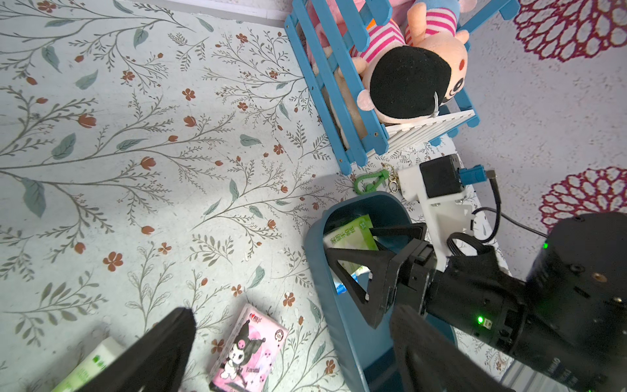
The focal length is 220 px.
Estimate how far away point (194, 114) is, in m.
0.307
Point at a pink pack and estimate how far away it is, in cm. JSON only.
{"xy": [240, 370], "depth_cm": 22.0}
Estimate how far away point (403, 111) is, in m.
0.297
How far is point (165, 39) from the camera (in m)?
0.320
